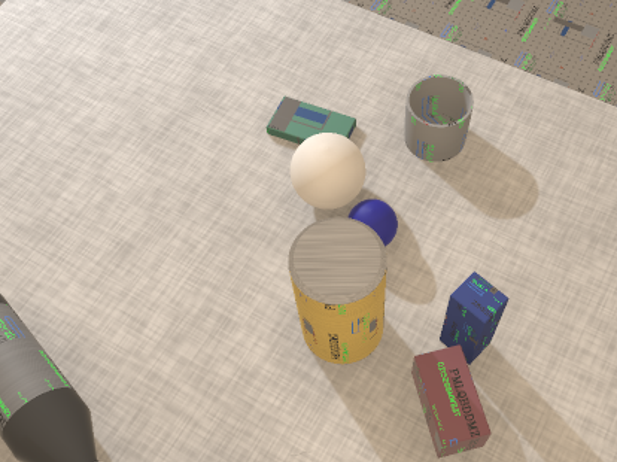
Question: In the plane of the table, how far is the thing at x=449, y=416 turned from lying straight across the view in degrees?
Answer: 77 degrees

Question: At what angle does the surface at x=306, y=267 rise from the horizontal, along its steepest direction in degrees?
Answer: 0 degrees

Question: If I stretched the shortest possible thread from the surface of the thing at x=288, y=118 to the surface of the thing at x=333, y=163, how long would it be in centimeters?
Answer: 1.2cm

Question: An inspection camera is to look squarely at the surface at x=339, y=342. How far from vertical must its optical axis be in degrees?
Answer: 90 degrees

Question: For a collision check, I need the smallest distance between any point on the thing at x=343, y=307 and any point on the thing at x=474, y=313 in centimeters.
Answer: 4.5cm

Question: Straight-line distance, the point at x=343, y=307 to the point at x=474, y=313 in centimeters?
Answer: 9.4cm

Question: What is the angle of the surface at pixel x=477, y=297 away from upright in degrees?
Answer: 90 degrees

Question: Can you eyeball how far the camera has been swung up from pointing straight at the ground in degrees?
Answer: 31 degrees

